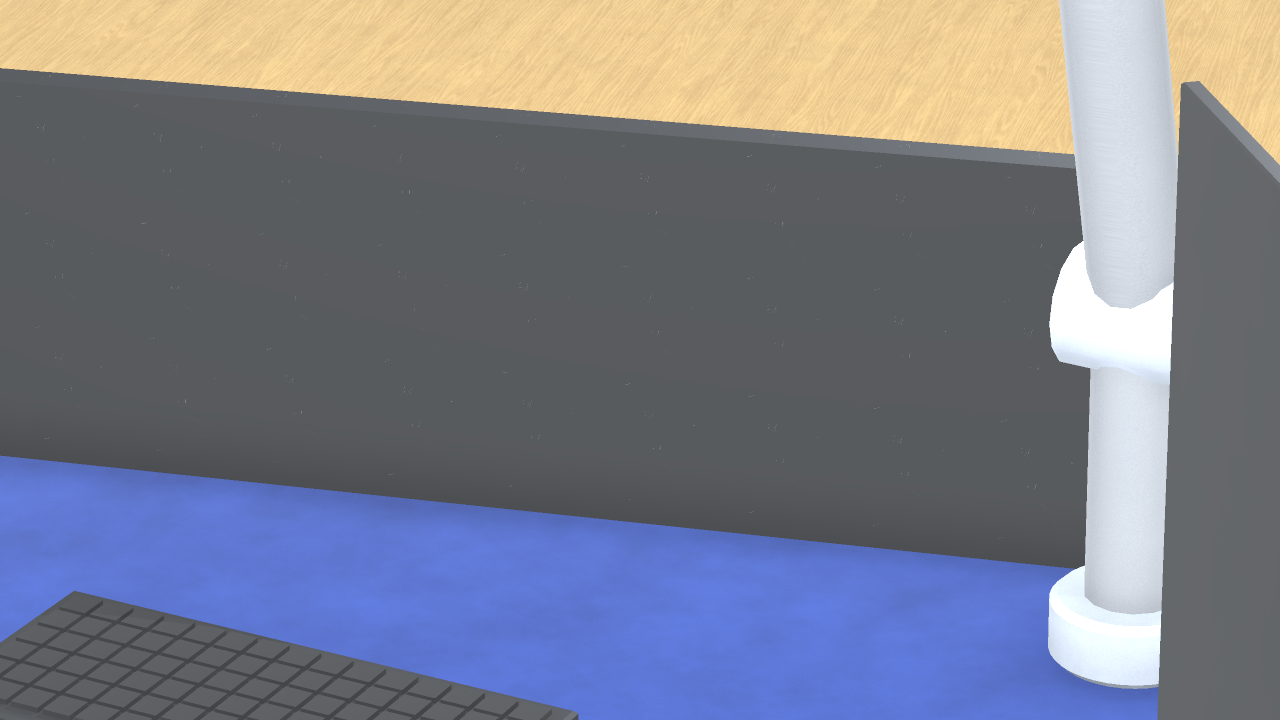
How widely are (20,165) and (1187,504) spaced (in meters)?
0.85

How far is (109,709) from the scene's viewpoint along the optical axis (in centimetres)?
205.0

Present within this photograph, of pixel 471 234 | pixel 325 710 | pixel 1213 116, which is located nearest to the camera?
pixel 1213 116

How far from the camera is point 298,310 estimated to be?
2.28 metres

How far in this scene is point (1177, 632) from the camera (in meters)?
1.69

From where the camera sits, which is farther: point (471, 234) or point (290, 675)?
point (471, 234)

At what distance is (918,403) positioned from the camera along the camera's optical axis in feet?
7.21

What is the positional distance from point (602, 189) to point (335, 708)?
32.8 cm

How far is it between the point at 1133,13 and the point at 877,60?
128.27 inches

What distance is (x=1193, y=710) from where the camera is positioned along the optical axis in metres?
1.68

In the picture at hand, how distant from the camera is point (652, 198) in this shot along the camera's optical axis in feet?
7.19

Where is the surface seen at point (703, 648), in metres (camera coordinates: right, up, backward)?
(0.032, -0.148, -2.135)

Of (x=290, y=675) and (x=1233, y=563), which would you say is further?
(x=290, y=675)

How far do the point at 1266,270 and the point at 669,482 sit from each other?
29.68 inches

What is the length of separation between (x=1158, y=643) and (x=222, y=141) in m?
0.57

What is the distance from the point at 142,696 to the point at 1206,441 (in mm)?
654

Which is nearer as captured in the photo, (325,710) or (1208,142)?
(1208,142)

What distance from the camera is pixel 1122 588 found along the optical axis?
6.830ft

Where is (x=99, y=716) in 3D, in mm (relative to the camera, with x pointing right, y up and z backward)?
(-265, -175, -2044)

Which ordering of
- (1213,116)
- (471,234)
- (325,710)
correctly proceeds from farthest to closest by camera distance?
1. (471,234)
2. (325,710)
3. (1213,116)

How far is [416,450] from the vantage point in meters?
2.29

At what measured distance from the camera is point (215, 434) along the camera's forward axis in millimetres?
2322

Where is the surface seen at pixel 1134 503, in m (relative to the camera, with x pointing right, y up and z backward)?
(0.244, -0.071, -2.061)
